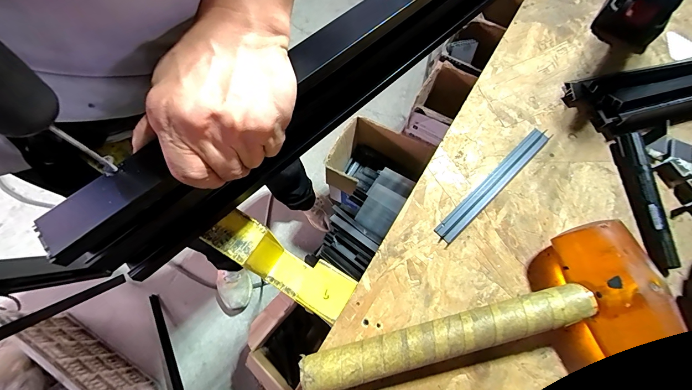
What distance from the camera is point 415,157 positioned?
987 mm

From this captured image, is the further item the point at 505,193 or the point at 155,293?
the point at 155,293

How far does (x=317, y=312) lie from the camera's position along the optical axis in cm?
28.2

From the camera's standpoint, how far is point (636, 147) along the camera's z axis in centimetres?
31.4

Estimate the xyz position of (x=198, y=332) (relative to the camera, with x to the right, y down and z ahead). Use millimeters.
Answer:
(-509, 476, 1098)

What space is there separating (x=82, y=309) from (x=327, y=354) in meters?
1.242

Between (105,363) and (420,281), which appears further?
(105,363)

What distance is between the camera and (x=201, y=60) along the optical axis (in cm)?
21.4

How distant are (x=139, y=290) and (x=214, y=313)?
29.2 centimetres

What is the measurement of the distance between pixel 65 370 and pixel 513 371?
110.3cm

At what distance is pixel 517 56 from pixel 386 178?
16.92 inches

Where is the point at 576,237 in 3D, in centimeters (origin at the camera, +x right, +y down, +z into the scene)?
(19.5, 3.5, 25.7)

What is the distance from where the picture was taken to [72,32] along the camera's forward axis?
207 millimetres

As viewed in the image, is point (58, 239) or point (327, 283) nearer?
point (58, 239)

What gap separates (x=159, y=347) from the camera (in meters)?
1.094

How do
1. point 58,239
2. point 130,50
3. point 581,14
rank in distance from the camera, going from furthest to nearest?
point 581,14 > point 130,50 > point 58,239

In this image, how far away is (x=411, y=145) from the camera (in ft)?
3.162

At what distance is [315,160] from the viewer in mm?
1336

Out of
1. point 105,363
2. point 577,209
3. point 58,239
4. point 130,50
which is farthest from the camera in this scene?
point 105,363

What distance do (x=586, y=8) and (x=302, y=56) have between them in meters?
0.419

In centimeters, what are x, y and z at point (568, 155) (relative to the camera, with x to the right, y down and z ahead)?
(24.1, -4.2, 32.8)

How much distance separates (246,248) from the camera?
304mm

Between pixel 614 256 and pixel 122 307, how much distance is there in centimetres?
136.9
